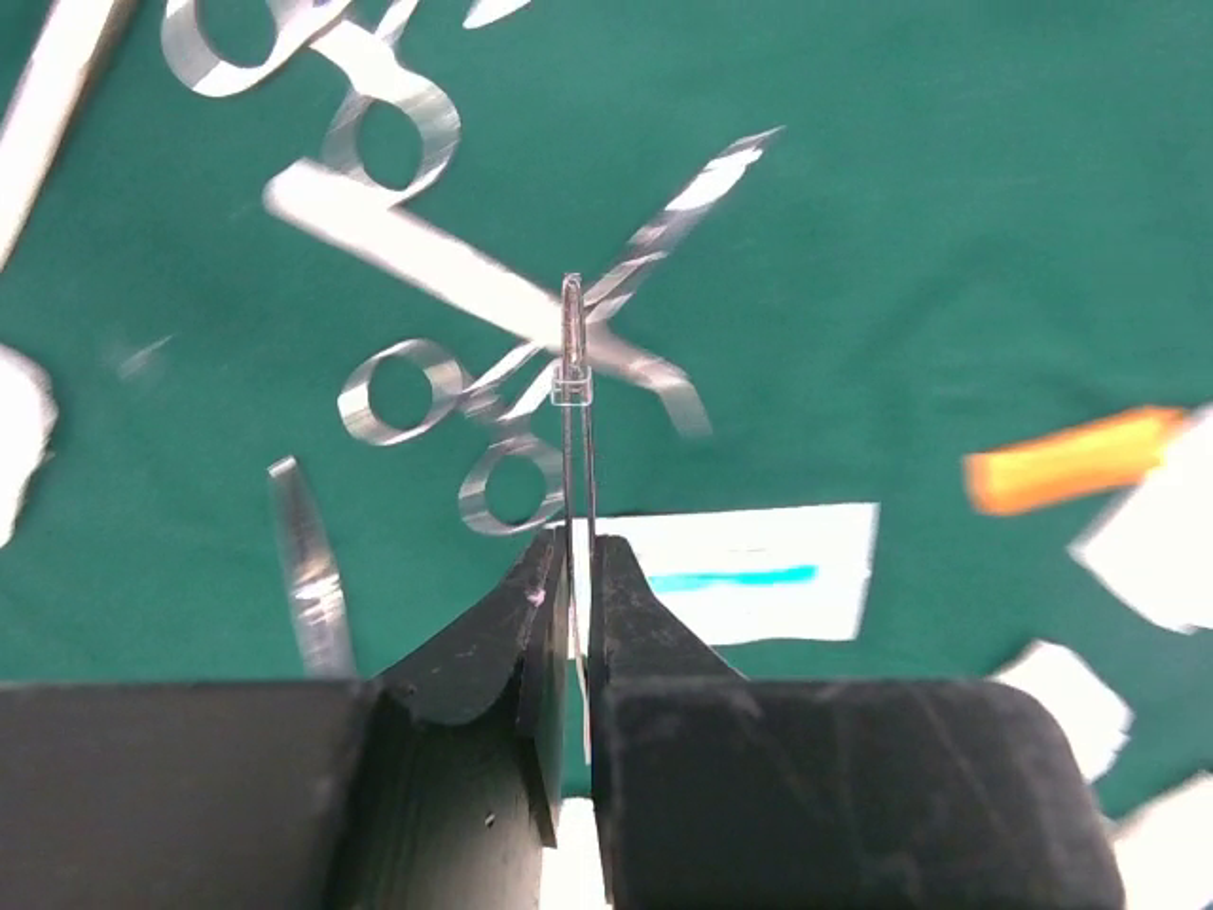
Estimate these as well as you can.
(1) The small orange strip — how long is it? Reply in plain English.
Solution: It's about 6.6 cm long.
